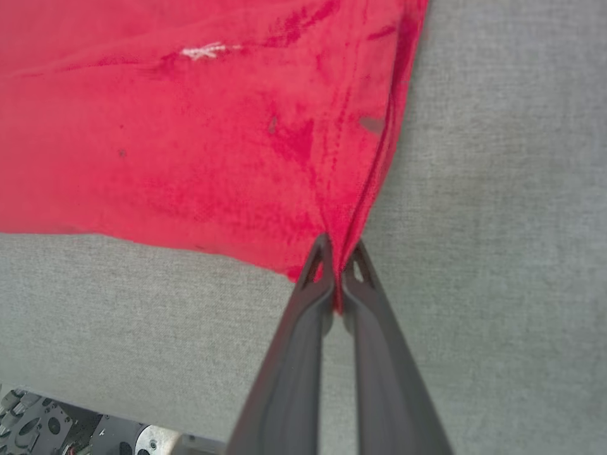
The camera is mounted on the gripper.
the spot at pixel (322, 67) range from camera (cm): 13
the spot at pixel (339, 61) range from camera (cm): 12
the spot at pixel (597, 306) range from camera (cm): 11
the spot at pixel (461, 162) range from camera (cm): 12
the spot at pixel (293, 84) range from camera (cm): 13
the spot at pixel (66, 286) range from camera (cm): 18
